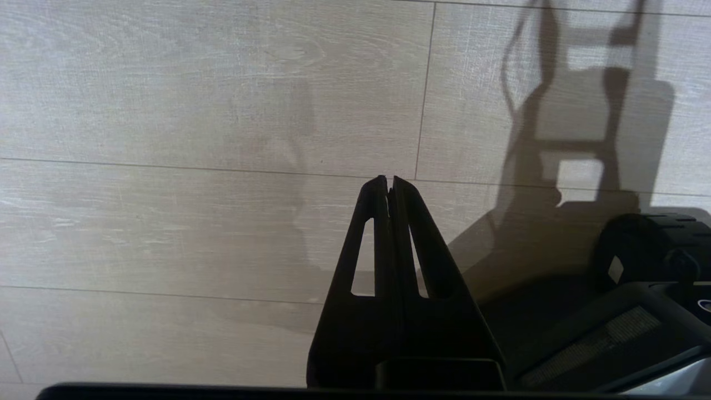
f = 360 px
Camera-to-spot at x=39, y=316 range in m? Round it. Format: JSON
Answer:
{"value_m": 0.55}
Camera-to-spot at x=394, y=39 range in m? Round it. Format: JSON
Answer:
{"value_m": 0.39}
Camera-to-spot at x=53, y=225 range in m? Round it. Format: JSON
Answer:
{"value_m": 0.49}
